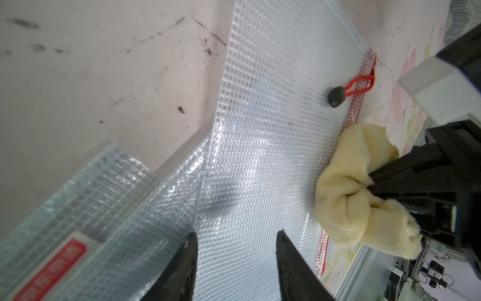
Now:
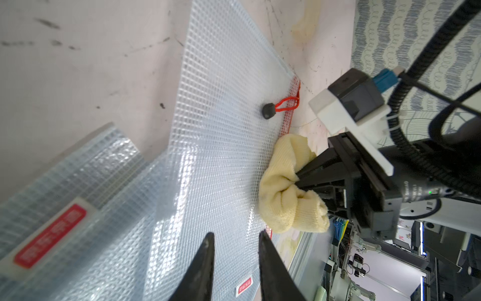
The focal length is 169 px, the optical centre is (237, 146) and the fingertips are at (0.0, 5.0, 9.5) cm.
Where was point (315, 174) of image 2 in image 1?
[400, 179]
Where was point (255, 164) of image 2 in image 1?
[315, 161]
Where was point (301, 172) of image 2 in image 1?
[378, 173]
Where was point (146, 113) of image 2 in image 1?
[161, 120]
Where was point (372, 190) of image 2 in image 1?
out of view
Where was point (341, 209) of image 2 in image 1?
[445, 232]
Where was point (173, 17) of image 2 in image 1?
out of view
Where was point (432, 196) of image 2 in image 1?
out of view
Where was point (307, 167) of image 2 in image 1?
[388, 167]
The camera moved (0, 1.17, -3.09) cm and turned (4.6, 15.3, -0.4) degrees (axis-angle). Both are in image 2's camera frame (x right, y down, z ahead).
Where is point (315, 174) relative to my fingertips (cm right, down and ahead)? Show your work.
Match in image 1: (400, 179)
Lens distortion: small
Corrected for the turn = (400, 179) rotated by (-4.6, -15.3, 0.4) degrees = (331, 187)
Parallax in x = 331 − 315 = 16 px
Pixels from centre = 331 − 237 = 94 px
Depth = (focal length × move right − pixels from centre × move ahead) ÷ parallax = (169 × 0 − 94 × (-3.09)) ÷ 16 = (0 − (-290.46)) ÷ 16 = 290.46 ÷ 16 = 18.2 cm
Right of the camera ≈ 8.3 cm
Down from the camera ≈ 2.8 cm
Offset = (right, down, depth) − fingertips = (8.3, 2.8, 18.2) − (0.0, 5.0, 9.5) = (8.3, -2.2, 8.7) cm
Between the fingers? no
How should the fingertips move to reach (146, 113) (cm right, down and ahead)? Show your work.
Match in image 1: (161, 120)
Lens distortion: small
Corrected for the turn = (161, 120) rotated by (-4.6, -15.3, 0.4) degrees = (99, 130)
Parallax in x = 99 − 146 = -47 px
Pixels from centre = 99 − 237 = -138 px
Depth = (focal length × move right − pixels from centre × move ahead) ÷ parallax = (169 × 0 − (-138) × (-3.09)) ÷ (-47) = (0 − 426.42) ÷ (-47) = -426.42 ÷ (-47) = 9.1 cm
Right of the camera = (x − centre x) × depth ÷ focal length = (146 − 237) × 9.1 ÷ 169 = -4.9 cm
Down from the camera = (y − centre y) × depth ÷ focal length = (113 − 146) × 9.1 ÷ 169 = -1.8 cm
Offset = (right, down, depth) − fingertips = (-4.9, -1.8, 9.1) − (0.0, 5.0, 9.5) = (-4.9, -6.8, -0.4) cm
Between the fingers? no
